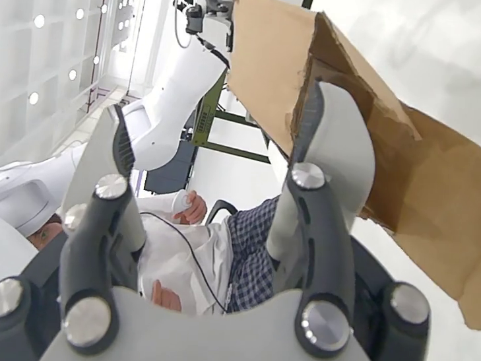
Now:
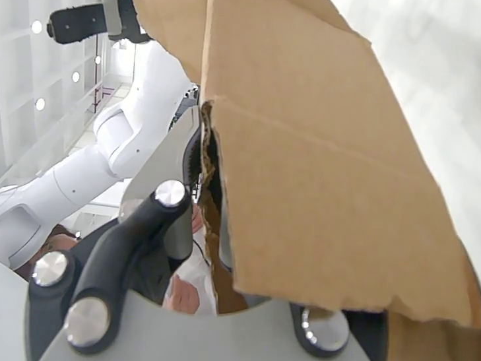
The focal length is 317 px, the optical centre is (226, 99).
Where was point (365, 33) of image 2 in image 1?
[360, 55]
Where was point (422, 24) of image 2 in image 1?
[408, 49]
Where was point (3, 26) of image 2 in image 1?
[6, 16]
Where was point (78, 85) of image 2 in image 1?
[74, 83]
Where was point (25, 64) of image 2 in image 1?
[23, 56]
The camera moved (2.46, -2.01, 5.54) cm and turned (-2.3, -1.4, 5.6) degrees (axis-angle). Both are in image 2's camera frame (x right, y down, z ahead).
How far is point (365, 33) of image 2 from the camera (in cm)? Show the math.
Same point in image 1: (360, 55)
Lens distortion: small
Corrected for the turn = (360, 55) rotated by (2.3, 1.4, -5.6) degrees = (365, 28)
Parallax in y = 28 − 33 = -5 px, too small to triangulate
Depth ≈ 38.9 cm
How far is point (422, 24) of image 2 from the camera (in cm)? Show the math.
Same point in image 1: (408, 49)
Lens distortion: too large to triangulate
Depth ≈ 28.8 cm
